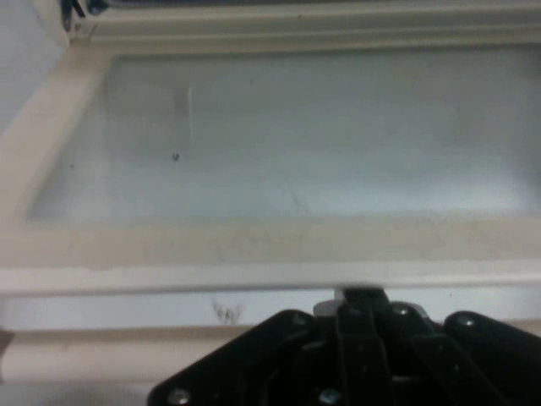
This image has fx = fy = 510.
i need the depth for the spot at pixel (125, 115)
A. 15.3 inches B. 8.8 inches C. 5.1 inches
A
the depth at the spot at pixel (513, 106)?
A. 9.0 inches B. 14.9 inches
B
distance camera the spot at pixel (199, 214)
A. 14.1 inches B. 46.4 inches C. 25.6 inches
A
